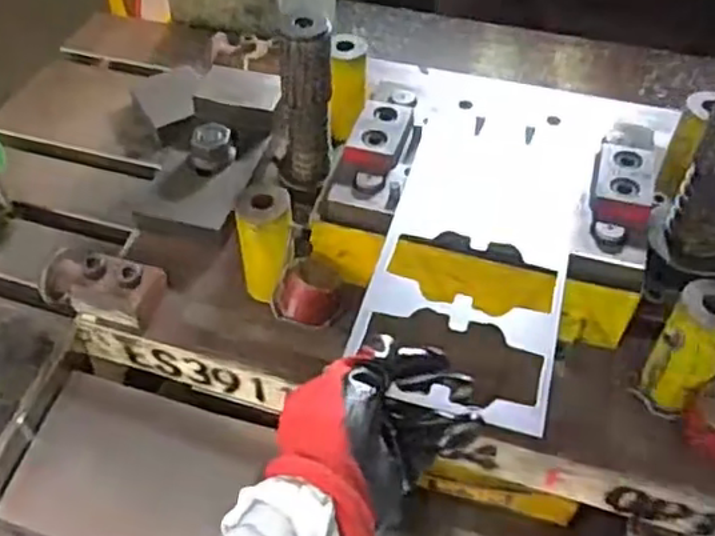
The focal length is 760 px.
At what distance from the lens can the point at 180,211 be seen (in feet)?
2.05

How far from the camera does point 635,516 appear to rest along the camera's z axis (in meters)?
0.54

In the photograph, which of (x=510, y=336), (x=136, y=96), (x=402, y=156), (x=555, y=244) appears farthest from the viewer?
(x=136, y=96)

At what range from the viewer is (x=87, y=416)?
1.864 feet

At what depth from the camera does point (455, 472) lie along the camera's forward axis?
0.60m

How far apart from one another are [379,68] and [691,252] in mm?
577

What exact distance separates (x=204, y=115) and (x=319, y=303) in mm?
250

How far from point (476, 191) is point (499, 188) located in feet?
0.06

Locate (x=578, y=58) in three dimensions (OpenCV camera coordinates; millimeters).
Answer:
(402, -385, 1404)

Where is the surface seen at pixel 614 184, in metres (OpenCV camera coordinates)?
(0.182, -0.060, 0.555)

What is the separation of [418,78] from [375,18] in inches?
20.54

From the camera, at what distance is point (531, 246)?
1.731ft

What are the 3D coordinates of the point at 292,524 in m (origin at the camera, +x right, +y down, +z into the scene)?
(-0.030, 0.115, 0.353)

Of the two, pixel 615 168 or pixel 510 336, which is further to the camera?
pixel 615 168

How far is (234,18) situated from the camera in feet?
3.63

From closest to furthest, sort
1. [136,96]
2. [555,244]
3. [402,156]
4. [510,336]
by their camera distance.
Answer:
[510,336] < [555,244] < [402,156] < [136,96]

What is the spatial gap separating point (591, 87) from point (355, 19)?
0.46 metres

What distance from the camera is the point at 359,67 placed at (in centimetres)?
66.7

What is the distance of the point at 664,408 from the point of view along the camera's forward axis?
0.55 m

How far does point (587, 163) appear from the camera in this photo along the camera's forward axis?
0.58 metres

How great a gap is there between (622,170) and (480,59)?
0.88m

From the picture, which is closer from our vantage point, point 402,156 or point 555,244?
point 555,244

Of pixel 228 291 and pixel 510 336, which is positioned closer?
pixel 510 336
